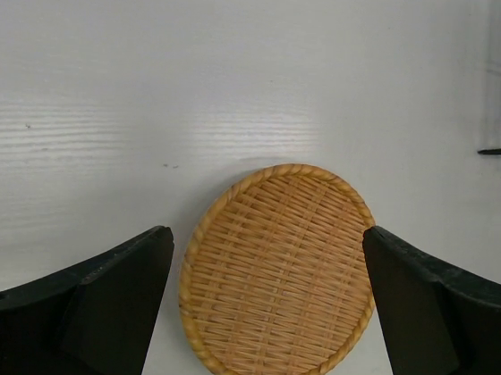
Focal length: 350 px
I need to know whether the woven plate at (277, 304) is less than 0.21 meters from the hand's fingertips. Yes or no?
yes
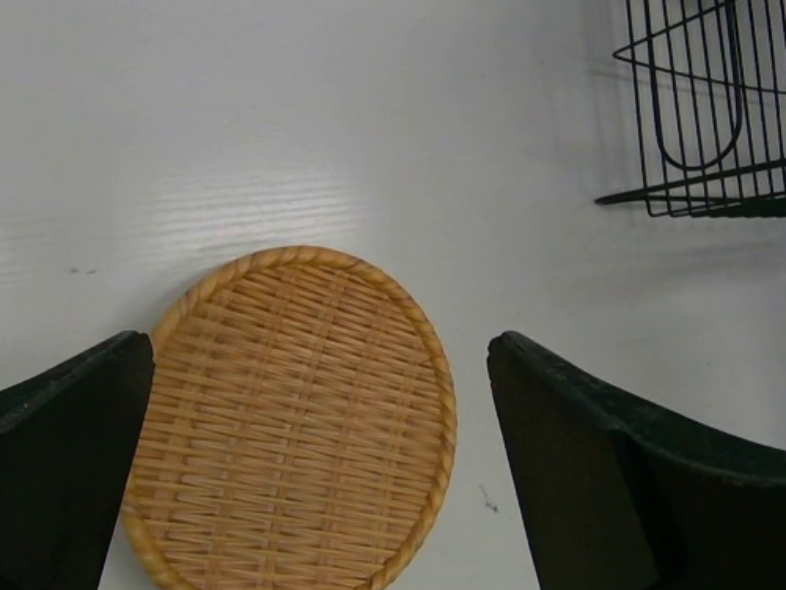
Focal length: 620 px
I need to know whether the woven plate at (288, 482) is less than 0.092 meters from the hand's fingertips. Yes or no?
no
